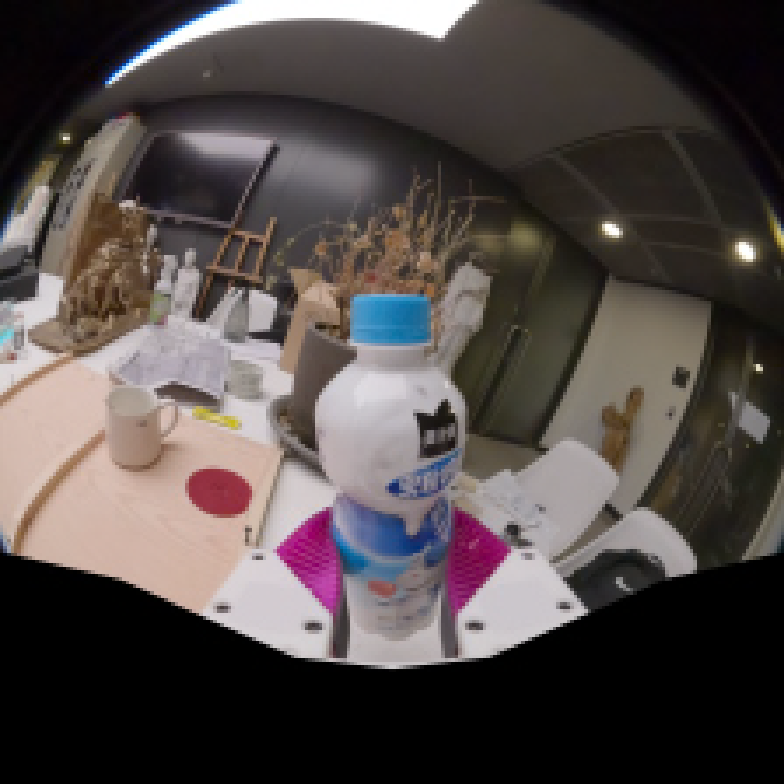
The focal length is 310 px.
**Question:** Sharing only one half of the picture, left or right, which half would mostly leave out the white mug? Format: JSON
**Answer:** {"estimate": "right"}

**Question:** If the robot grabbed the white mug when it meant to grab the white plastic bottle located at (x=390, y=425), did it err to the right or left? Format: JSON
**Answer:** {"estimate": "left"}

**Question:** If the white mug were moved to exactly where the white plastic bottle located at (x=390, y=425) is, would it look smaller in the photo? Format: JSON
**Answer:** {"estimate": "no"}

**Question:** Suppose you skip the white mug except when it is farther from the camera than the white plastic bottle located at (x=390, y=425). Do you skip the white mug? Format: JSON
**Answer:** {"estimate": "no"}

